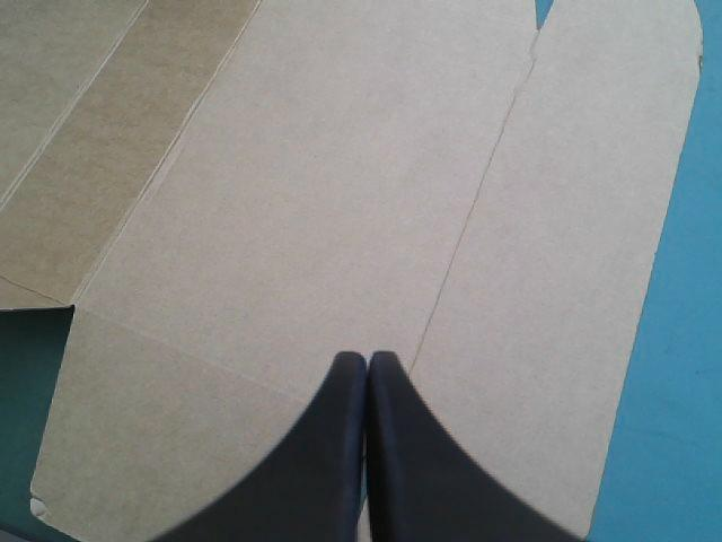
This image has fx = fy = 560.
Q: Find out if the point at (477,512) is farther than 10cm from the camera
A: no
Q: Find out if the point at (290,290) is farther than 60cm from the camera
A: no
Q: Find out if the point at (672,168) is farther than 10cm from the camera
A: yes
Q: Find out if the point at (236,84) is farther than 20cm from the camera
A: yes
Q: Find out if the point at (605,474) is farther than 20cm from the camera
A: yes
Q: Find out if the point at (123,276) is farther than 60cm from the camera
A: no
